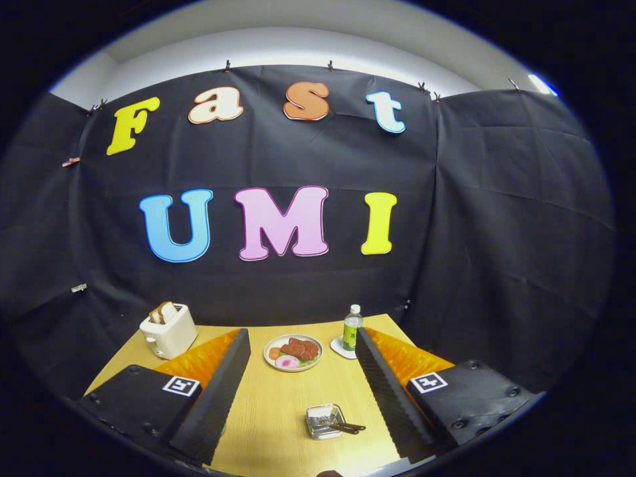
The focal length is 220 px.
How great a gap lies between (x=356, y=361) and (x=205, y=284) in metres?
0.658

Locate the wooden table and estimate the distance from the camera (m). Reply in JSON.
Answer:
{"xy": [273, 404], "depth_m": 0.404}

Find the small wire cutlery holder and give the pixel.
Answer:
(322, 421)

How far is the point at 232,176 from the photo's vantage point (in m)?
0.707

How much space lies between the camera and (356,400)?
1.351ft

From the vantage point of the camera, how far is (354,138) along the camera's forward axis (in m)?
0.761

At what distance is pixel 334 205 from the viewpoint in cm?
79.9

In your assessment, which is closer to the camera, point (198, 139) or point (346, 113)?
point (198, 139)

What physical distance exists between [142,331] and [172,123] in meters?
0.910

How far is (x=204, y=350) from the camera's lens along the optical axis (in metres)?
0.095

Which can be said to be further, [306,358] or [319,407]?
[306,358]

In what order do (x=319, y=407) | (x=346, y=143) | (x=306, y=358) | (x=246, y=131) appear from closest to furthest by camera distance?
(x=319, y=407), (x=306, y=358), (x=246, y=131), (x=346, y=143)

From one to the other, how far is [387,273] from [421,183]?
47.6cm

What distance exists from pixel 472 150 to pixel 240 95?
3.223ft

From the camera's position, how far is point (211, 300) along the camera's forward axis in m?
0.787

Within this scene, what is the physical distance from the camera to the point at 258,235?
0.767 meters

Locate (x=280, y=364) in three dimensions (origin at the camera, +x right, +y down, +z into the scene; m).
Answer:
(-0.112, 0.459, 0.573)

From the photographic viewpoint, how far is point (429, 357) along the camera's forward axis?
0.087 meters

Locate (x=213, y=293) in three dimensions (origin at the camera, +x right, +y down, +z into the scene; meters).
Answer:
(-0.421, 0.256, 0.783)
